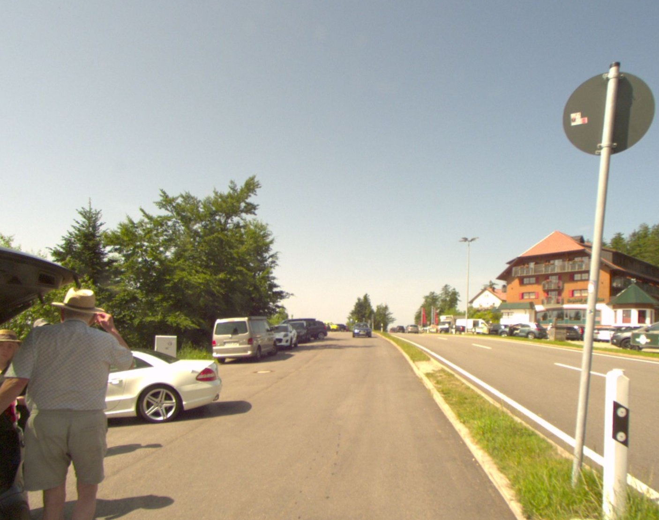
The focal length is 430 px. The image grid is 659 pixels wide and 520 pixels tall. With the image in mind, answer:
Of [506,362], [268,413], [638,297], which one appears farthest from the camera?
[638,297]

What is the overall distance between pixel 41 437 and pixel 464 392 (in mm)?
8655

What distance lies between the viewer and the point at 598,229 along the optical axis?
3.08 meters

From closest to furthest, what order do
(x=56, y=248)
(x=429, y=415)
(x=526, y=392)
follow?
1. (x=429, y=415)
2. (x=526, y=392)
3. (x=56, y=248)

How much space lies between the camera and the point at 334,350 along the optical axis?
77.5ft

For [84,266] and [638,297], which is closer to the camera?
[84,266]

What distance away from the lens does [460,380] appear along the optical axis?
11.4 m

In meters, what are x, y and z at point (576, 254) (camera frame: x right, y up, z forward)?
(43.60, 0.50, 77.33)

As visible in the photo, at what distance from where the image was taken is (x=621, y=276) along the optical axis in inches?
2832

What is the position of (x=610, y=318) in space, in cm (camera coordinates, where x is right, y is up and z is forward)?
(4697, -997, 7129)

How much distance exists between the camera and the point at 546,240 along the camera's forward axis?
81635 millimetres

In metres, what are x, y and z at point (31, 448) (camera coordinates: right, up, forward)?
(-1.63, -1.02, 2.17)

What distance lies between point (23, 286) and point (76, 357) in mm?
17299

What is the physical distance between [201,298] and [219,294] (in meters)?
1.70

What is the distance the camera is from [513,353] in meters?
19.4

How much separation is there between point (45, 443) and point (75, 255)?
2141 cm

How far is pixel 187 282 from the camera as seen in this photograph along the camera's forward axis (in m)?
20.3

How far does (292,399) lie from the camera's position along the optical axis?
9.42 meters

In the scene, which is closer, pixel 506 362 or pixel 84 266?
pixel 506 362

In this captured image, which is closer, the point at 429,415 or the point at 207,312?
the point at 429,415

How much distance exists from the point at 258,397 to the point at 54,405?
25.8 feet

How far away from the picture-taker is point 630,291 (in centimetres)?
6945

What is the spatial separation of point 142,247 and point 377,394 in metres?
16.3
